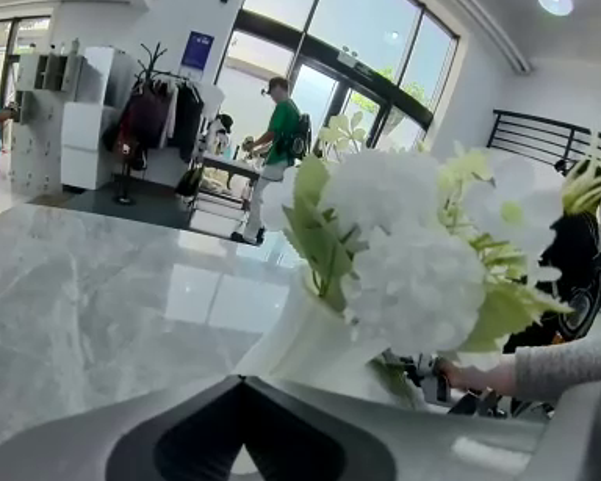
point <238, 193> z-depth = 103.1 inches
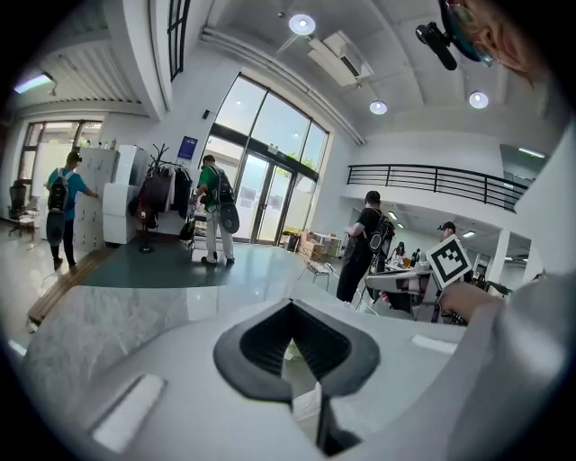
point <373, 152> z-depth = 156.0 inches
